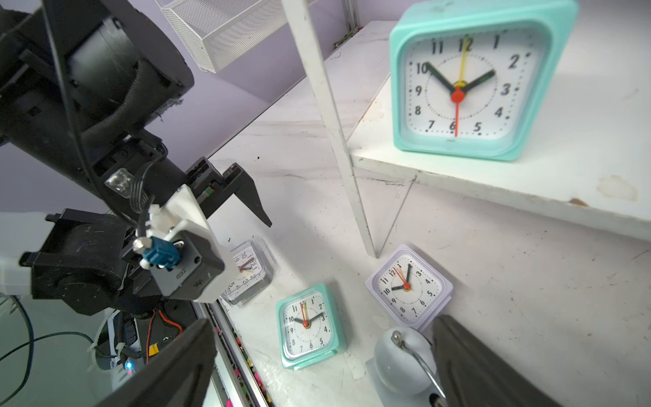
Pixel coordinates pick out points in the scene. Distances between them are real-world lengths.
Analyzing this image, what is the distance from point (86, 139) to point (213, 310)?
0.810 feet

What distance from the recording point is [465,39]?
0.093m

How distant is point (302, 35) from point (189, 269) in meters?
0.137

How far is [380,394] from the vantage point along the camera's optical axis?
0.141 m

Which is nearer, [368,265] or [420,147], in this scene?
[420,147]

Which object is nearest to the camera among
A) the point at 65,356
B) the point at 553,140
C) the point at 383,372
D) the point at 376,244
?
the point at 553,140

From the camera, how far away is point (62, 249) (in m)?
0.225

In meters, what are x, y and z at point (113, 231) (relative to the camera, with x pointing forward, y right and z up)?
(0.260, -0.238, -0.035)

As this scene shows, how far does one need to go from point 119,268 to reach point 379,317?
285mm

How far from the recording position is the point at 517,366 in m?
0.189

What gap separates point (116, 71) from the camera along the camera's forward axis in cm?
13.9

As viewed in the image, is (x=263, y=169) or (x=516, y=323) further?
(x=263, y=169)

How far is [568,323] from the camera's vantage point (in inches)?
7.64

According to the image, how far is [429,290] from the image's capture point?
0.722 ft

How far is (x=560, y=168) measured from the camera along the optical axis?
0.342 ft

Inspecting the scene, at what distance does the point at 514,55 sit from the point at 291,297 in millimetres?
250

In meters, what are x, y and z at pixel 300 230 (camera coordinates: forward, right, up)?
(0.335, -0.030, -0.043)

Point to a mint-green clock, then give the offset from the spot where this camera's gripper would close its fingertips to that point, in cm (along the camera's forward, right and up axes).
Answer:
[309, 326], offset (13.8, -1.3, -7.1)
